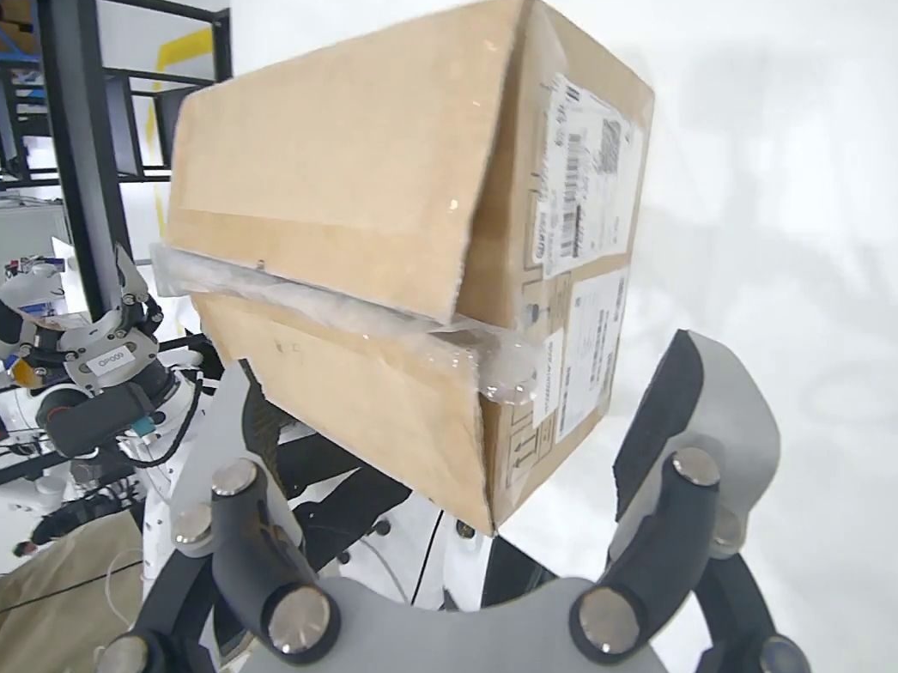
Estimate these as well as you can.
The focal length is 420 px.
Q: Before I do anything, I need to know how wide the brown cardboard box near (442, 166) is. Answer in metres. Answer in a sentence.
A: The real width of the brown cardboard box near (442, 166) is roughly 0.316m.
